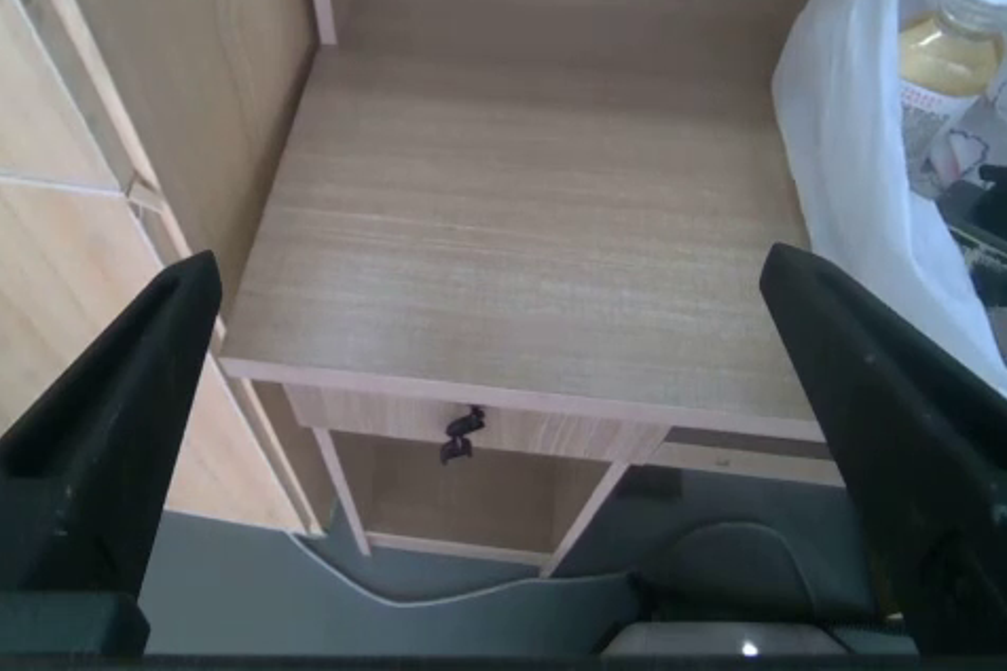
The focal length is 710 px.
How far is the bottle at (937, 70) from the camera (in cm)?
39.4
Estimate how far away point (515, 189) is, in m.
0.524
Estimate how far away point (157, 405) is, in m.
0.101
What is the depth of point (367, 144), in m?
0.547
